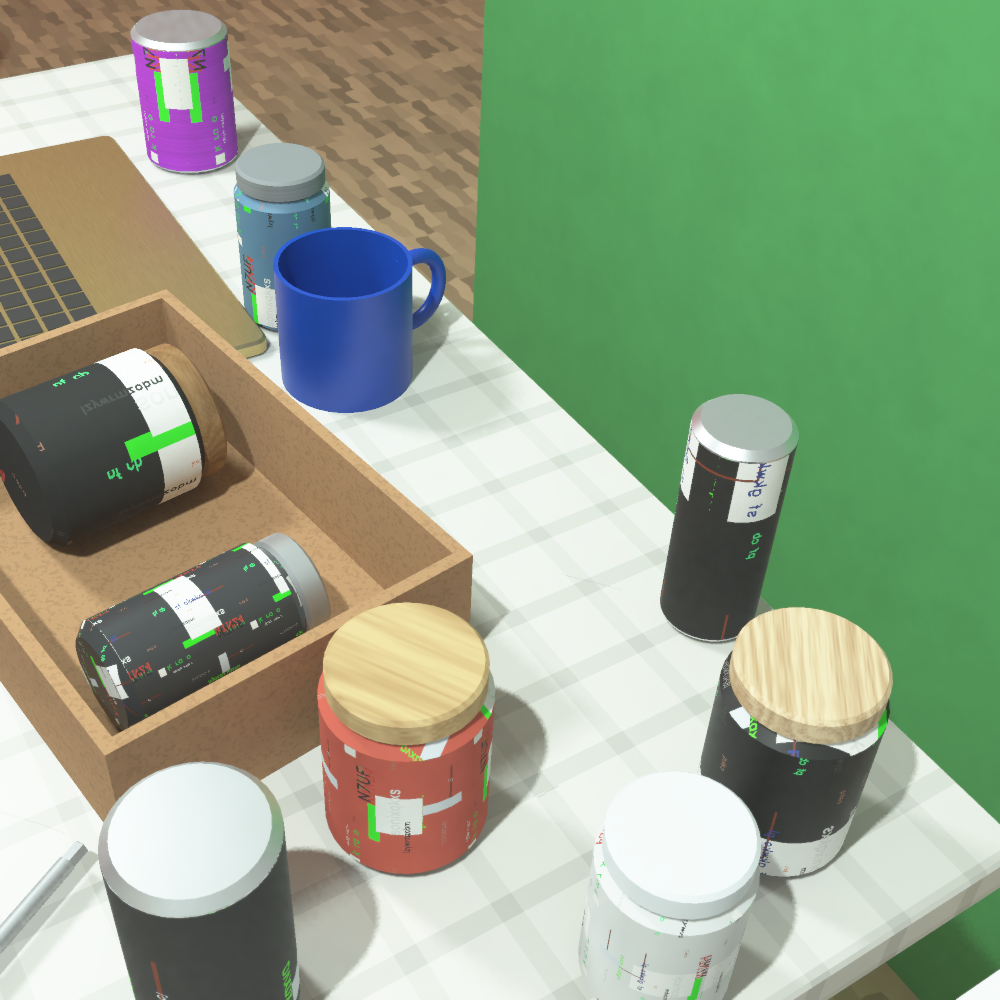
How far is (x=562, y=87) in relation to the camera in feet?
4.539

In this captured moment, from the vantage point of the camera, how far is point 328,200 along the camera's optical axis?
89.0cm

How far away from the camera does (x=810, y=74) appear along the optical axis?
3.542ft

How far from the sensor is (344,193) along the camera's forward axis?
2.571 metres

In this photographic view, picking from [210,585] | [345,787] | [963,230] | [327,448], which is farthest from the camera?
[963,230]

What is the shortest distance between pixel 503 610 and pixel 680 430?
0.702 m

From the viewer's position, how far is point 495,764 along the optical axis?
26.09 inches

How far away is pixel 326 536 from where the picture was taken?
2.545 ft

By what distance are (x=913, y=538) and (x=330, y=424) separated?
55.6 centimetres

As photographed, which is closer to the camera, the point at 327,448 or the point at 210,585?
the point at 210,585

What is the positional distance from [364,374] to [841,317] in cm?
48.1

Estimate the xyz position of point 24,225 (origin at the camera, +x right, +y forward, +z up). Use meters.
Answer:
(-0.354, 0.999, 0.204)

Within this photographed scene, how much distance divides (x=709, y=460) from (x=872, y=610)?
2.101ft

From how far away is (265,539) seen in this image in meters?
0.691

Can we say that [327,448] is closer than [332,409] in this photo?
Yes

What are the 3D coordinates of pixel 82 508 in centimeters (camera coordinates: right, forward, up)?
(-22.3, 71.8, -0.5)

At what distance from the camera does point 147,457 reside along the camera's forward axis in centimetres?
73.2
